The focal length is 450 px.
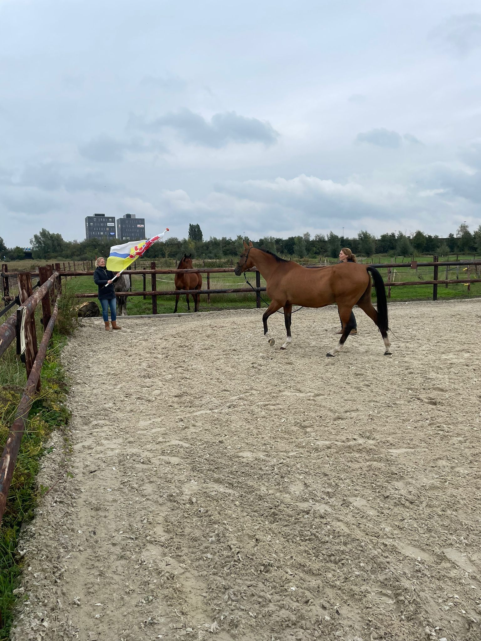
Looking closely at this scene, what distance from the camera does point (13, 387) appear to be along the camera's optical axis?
387 cm

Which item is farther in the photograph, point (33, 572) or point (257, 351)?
point (257, 351)

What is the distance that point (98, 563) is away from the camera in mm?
2248

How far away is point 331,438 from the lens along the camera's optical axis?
3684 mm

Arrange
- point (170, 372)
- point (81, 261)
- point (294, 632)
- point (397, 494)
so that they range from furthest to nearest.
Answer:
point (81, 261) > point (170, 372) > point (397, 494) > point (294, 632)

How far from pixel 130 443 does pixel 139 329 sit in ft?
17.9

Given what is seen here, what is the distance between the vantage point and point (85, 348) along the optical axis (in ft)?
23.6

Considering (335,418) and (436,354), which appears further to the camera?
(436,354)

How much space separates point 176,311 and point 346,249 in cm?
573

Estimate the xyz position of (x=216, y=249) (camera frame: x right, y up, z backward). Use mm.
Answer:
(-2836, 8471, -54312)

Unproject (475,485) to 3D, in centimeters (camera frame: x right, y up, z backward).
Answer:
(152, -107, -293)

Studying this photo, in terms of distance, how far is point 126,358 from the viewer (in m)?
6.45

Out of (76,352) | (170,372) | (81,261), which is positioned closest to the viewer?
(170,372)

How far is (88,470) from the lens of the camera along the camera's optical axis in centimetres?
319

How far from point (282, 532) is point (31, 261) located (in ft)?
206

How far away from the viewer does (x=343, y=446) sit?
352 cm

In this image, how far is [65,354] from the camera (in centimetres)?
652

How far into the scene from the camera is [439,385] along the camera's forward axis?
498cm

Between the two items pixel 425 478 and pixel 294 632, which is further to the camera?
pixel 425 478

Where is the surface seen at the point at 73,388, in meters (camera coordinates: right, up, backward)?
(-1.87, -0.77, -5.07)

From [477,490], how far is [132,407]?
120 inches

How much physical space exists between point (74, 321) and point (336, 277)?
5028 millimetres

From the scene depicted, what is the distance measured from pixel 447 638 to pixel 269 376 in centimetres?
372
